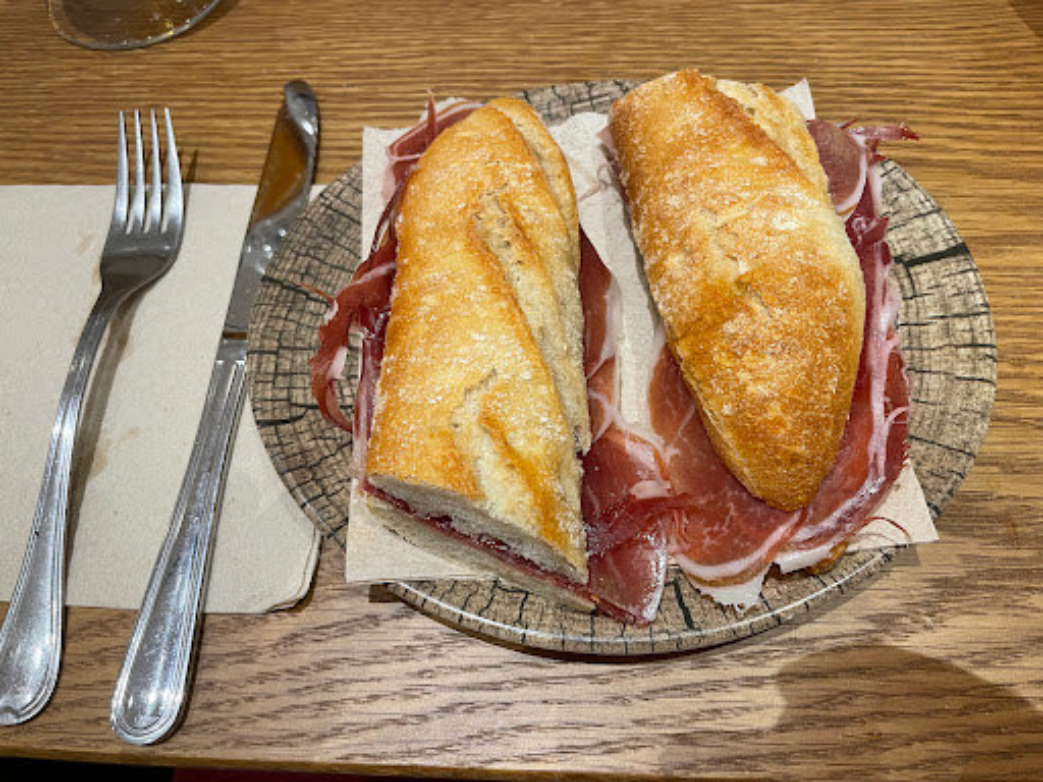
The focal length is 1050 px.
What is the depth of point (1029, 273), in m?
0.324
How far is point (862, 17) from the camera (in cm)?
39.5
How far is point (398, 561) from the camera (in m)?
0.269
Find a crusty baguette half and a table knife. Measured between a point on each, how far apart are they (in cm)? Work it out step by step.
Crusty baguette half: at (489, 345), depth ≈ 26.8 cm
Table knife: at (208, 455), depth ≈ 30.1 cm
Offset in the image plane ≈ 8.7 cm
Depth offset = 30.1 − 26.8 = 3.3 cm
Total distance = √(offset in the image plane² + depth offset²) = √(8.7² + 3.3²) = 9.3 cm
